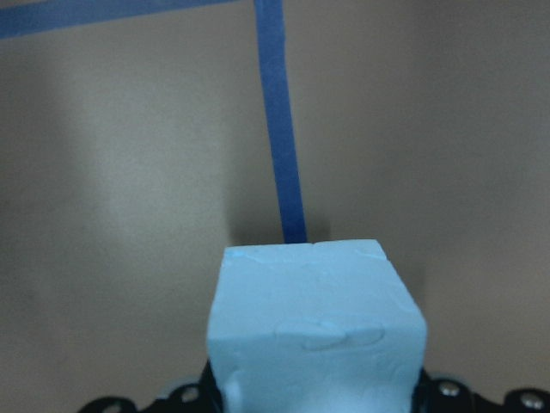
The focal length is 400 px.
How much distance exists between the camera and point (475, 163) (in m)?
0.16

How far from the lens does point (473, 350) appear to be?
191 millimetres

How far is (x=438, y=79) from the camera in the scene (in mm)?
151

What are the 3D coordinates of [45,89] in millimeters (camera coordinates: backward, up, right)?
(-151, 45, -87)

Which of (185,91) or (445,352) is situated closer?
(185,91)

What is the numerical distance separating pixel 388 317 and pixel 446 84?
0.300ft

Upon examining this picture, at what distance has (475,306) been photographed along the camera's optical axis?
18.5cm

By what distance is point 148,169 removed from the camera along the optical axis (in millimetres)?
162

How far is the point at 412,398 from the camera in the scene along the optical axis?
118 mm

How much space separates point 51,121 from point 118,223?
0.155ft

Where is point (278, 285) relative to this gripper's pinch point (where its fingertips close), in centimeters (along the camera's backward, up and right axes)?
(2.7, 3.2, -1.2)

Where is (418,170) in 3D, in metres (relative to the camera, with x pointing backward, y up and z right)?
(-0.163, 0.015, 0.058)

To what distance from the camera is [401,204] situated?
0.17 meters

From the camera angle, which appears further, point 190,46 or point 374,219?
point 374,219

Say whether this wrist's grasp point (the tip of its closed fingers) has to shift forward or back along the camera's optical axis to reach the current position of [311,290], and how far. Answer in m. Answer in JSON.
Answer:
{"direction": "back", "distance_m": 0.029}

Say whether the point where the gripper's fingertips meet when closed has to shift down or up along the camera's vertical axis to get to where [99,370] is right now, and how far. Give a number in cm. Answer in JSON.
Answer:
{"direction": "down", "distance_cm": 2.1}

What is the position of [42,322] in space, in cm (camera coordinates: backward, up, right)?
(-18.4, -5.3, -10.8)

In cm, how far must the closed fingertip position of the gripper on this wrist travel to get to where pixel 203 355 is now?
5.9

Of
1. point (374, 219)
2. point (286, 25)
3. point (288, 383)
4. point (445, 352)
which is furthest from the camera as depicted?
point (445, 352)

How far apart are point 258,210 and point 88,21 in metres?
0.09

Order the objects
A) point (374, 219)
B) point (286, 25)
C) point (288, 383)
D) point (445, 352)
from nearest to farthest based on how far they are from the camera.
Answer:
point (288, 383)
point (286, 25)
point (374, 219)
point (445, 352)

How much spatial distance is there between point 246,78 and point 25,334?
0.511 ft

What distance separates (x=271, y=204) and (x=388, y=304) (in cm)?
6.5

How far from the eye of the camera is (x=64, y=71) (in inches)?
5.85

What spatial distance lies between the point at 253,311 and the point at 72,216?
0.10 meters

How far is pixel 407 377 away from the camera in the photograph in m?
0.12
